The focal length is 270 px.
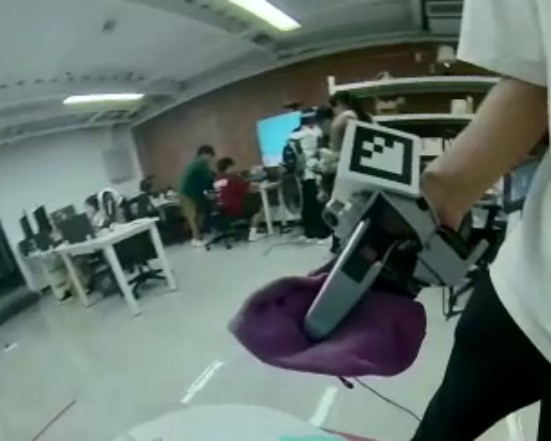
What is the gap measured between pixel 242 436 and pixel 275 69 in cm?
484.4

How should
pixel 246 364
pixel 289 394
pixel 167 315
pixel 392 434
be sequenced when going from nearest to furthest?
pixel 392 434 < pixel 289 394 < pixel 246 364 < pixel 167 315

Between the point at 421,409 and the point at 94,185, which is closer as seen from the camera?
the point at 421,409

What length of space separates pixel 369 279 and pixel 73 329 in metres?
3.243

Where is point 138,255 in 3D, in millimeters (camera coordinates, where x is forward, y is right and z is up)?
(3138, -1622, -337)

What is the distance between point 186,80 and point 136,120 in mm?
1468

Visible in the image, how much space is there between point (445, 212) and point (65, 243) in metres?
3.520

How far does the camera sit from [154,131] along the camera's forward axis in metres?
5.630

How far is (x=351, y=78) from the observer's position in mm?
3846

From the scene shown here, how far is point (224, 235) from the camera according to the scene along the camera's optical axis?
438.8 cm

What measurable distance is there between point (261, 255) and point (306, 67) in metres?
2.876

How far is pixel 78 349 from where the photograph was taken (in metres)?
1.988

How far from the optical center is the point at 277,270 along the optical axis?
2851 mm

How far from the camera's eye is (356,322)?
7.46 inches

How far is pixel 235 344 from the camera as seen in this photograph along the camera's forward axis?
67.04 inches

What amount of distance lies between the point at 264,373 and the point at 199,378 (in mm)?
409

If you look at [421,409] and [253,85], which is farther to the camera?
[253,85]

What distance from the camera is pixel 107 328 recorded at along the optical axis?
7.453 feet

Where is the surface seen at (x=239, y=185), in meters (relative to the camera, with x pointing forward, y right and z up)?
(4.267, -0.535, 0.531)

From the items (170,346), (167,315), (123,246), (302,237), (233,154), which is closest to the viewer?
(170,346)

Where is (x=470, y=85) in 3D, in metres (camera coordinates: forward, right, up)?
(2.935, 2.232, 1.816)

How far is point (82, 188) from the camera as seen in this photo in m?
4.917

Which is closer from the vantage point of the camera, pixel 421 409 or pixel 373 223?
pixel 373 223
